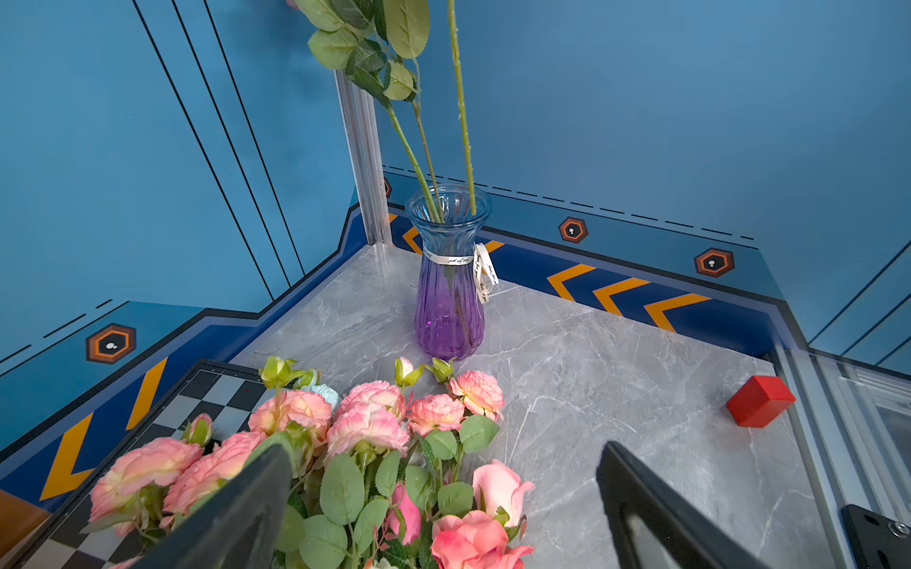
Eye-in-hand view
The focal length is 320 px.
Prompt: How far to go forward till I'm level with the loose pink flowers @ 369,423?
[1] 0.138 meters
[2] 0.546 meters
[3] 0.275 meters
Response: 1

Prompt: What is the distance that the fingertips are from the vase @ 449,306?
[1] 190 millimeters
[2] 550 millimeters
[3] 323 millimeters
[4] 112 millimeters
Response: 3

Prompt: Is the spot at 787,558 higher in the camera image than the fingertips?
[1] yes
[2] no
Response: 2

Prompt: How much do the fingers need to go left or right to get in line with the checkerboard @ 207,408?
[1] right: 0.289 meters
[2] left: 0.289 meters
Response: 2

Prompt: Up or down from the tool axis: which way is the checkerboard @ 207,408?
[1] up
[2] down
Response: 2

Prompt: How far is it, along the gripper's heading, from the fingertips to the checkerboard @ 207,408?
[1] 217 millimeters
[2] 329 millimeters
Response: 1

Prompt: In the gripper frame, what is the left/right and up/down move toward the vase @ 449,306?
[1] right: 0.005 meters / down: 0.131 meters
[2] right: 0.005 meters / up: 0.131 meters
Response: 1

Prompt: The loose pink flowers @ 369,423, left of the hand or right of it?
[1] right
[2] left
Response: 2

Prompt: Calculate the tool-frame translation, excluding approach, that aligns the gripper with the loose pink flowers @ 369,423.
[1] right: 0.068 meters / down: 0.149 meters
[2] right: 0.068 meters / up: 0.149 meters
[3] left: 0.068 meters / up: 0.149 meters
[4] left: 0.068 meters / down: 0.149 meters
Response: 4

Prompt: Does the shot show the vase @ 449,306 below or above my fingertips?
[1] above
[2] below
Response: 1

